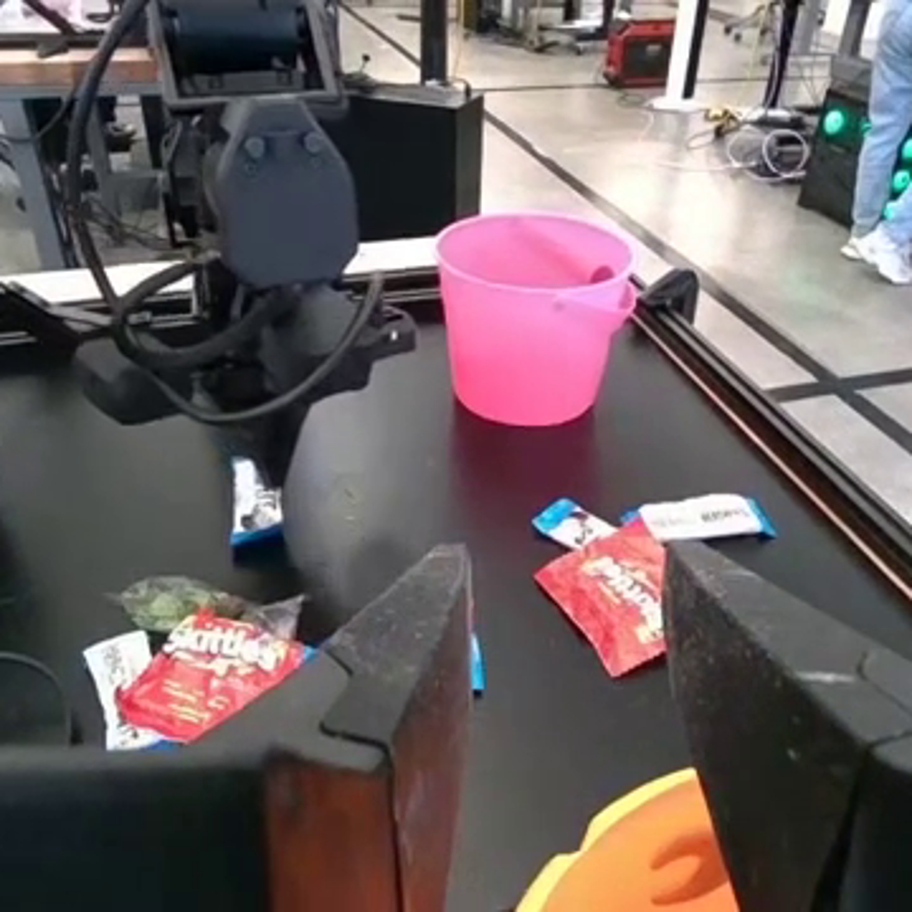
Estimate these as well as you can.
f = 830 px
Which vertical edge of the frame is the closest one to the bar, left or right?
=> left
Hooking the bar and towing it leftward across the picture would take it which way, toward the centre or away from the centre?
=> away from the centre
